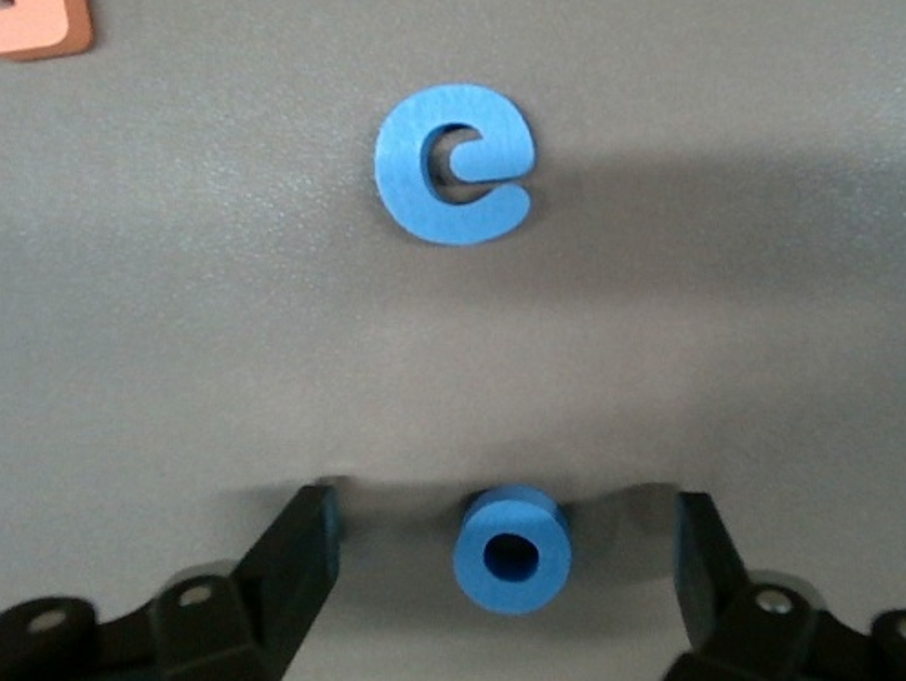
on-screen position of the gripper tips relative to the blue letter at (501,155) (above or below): Below.
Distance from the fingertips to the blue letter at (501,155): 8.8 cm.
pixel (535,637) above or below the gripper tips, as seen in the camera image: Below.
